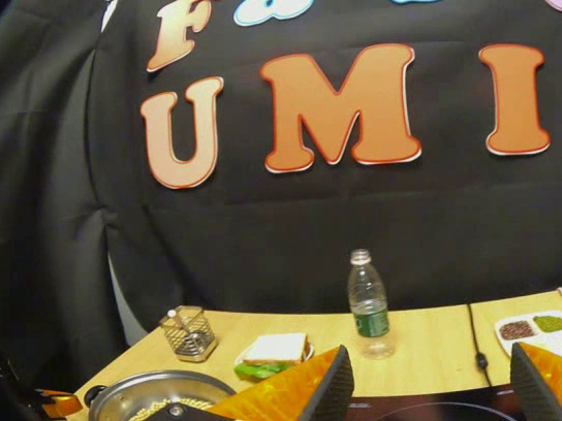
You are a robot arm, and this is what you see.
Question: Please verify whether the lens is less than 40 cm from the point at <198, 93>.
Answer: no

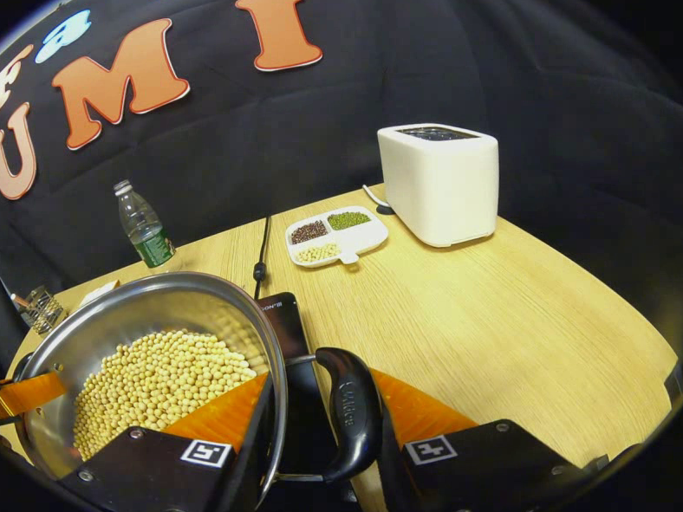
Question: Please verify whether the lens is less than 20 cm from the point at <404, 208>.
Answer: no

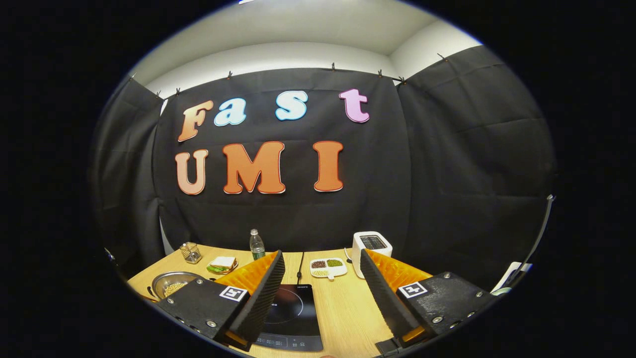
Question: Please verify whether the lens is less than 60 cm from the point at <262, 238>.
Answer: no

